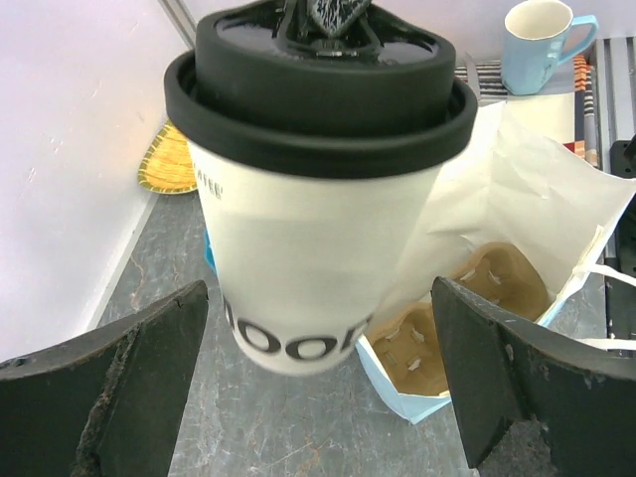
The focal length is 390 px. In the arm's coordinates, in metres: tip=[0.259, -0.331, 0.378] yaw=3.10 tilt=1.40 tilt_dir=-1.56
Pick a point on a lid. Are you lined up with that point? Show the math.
Lid: pixel (272, 70)
Going straight down, the gripper lands at: (319, 288)
Error right in the picture: about 0.017 m (measured in the arm's xy plane; from this camera angle, the point appears left of the landing spot)
Error up in the picture: about 0.014 m
Picture right, in the arm's axes = (cos(yaw), sin(yaw)) = (cos(3.10), sin(3.10)) = (-0.999, 0.042)
Picture up, in the arm's axes = (-sin(yaw), cos(yaw)) = (-0.042, -0.999)
Move = error right * picture right + error up * picture up = 0.017 * (-0.999, 0.042) + 0.014 * (-0.042, -0.999) = (-0.018, -0.013) m
Target = tip + move = (0.259, -0.331) + (-0.018, -0.013) = (0.241, -0.344) m
Length of the move = sqrt((-0.018)^2 + (-0.013)^2) = 0.022 m
Lined up (within 0.02 m)? 0.022 >= 0.02, so no
